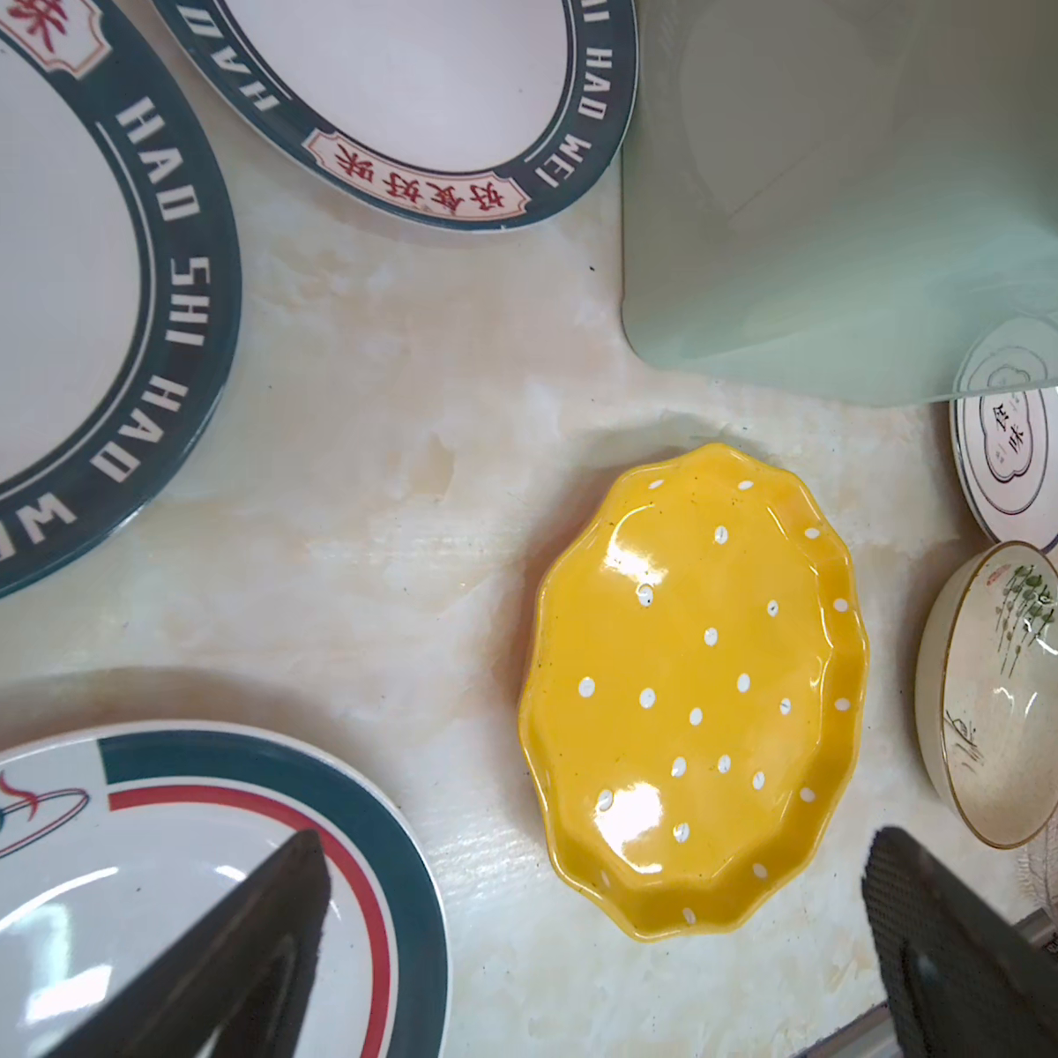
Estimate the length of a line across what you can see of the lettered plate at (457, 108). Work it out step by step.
Actual size ~ 14.9 cm
Edge pixels: (242, 115), (629, 115)
Size in pixels = 629 - 242 = 387 px
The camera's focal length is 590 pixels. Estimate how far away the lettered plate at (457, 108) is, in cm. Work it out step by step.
Depth = focal length * actual size / size in pixels = 590 * 14.9 / 387 = 22.7 cm
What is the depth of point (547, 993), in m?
0.24
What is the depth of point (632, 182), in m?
0.26
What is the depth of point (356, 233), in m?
0.21
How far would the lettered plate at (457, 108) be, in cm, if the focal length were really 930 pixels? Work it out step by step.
Depth = focal length * actual size / size in pixels = 930 * 14.9 / 387 = 35.8 cm
